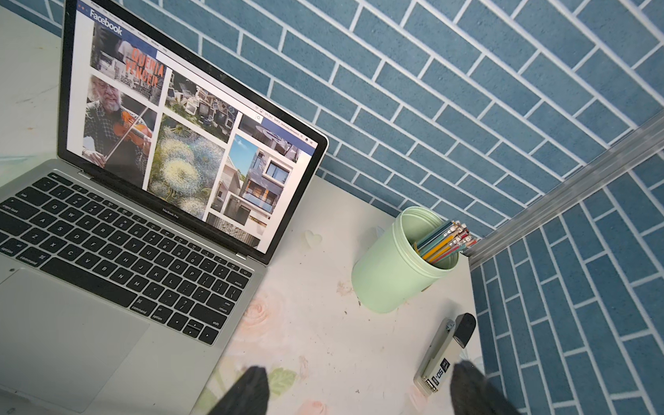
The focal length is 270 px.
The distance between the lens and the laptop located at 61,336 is 11.5 in.
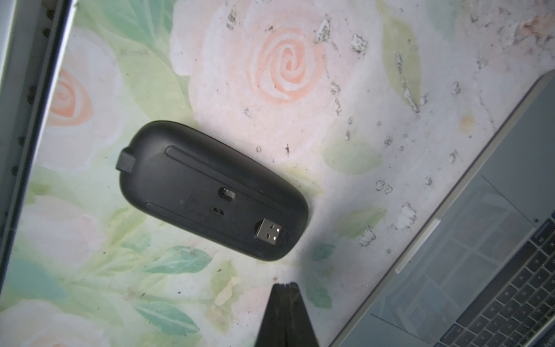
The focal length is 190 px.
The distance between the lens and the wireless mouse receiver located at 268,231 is 5.1 in.
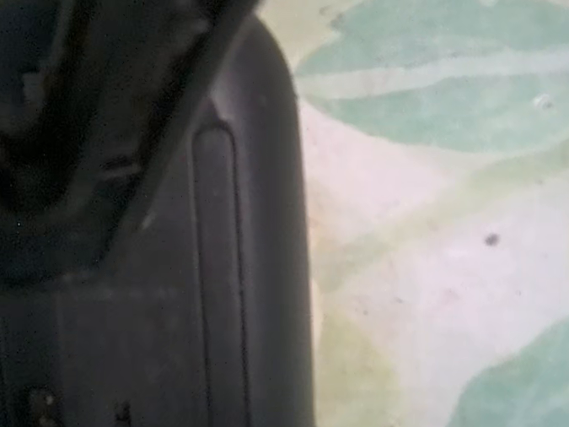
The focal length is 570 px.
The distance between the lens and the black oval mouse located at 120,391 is 2.8 in.
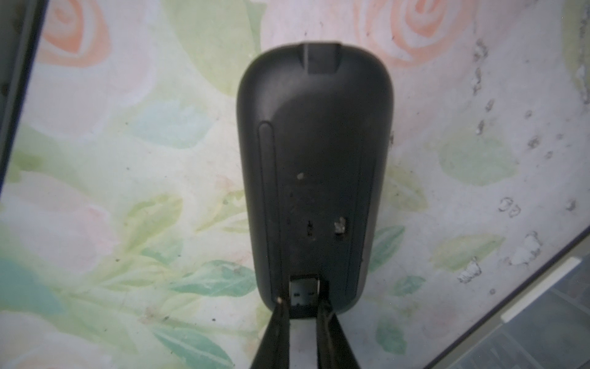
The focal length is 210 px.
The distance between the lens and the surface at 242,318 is 4.9 in.
